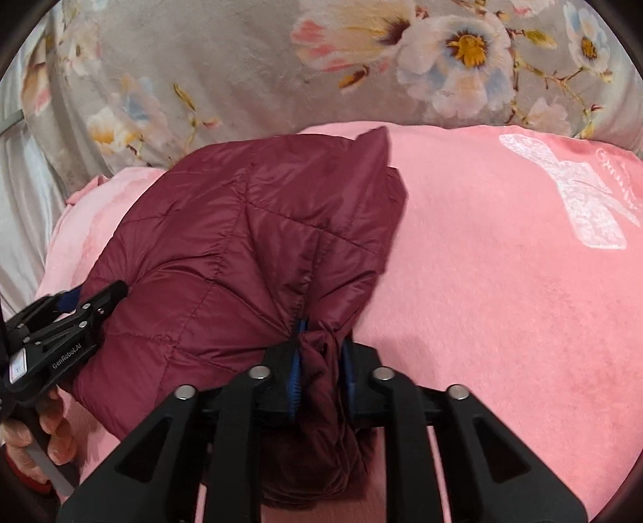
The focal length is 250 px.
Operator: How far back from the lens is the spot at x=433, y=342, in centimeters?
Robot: Roughly 13.2 centimeters.
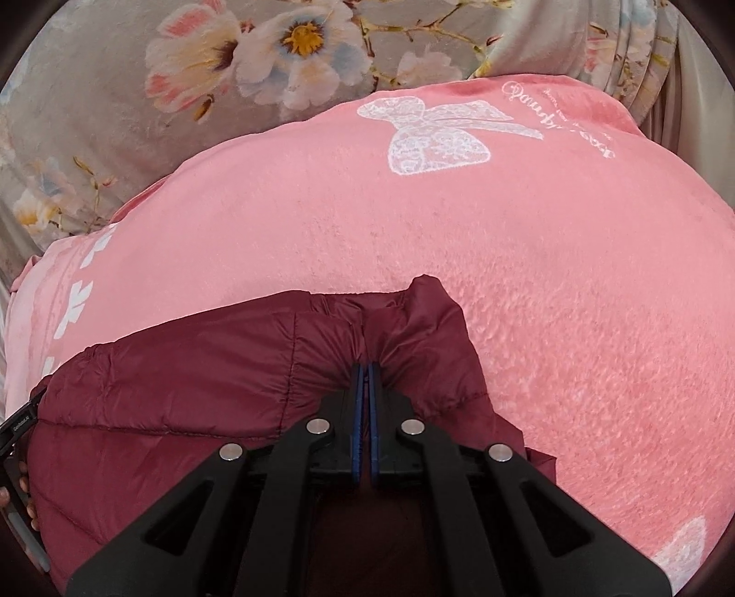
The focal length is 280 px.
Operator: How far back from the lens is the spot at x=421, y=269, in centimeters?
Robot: Roughly 16.6 centimeters.
